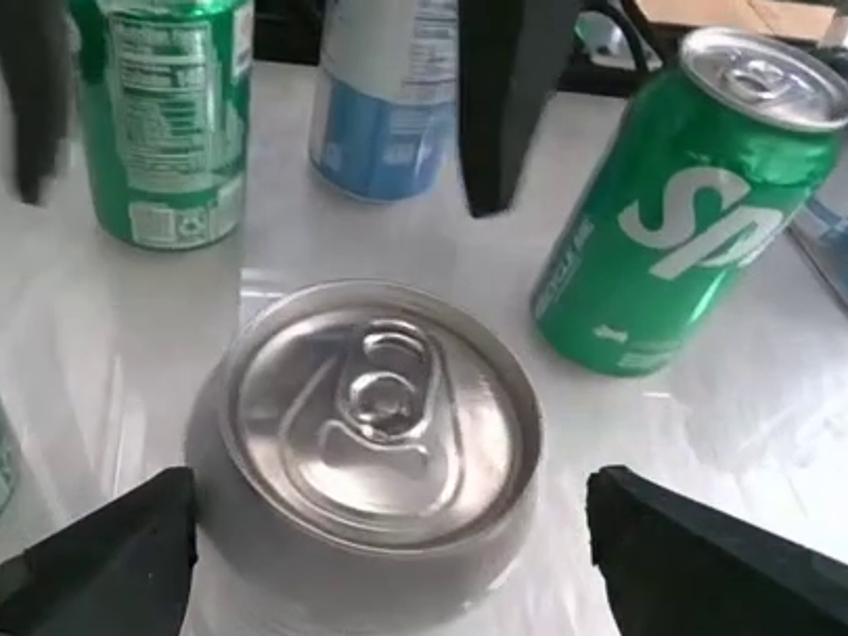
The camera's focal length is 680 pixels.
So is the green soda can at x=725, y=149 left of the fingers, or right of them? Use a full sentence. The green soda can at x=725, y=149 is positioned to the gripper's right.
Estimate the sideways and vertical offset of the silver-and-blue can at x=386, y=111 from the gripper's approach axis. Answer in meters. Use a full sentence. In the gripper's frame, pointing the fingers straight at the silver-and-blue can at x=386, y=111 calls for a shift of 0.011 meters to the right and 0.060 meters up.
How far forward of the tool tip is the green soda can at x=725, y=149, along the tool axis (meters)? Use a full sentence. To be level with the green soda can at x=725, y=149, the gripper must still advance 0.115 meters.
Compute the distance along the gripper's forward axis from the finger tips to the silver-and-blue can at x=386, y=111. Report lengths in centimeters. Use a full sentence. In the gripper's forward direction, the gap from the tips to the silver-and-blue can at x=386, y=111 measures 21.5 centimeters.
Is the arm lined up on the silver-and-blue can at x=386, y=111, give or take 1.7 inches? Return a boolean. false
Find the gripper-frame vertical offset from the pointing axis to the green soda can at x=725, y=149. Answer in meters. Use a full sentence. In gripper coordinates, the vertical correction needed to align with the green soda can at x=725, y=149 is 0.049 meters up.
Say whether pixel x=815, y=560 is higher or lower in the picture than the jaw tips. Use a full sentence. Pixel x=815, y=560 is lower in the picture.
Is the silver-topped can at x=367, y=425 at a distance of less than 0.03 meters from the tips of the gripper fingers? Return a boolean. true
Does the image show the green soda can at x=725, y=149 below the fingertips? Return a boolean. False.
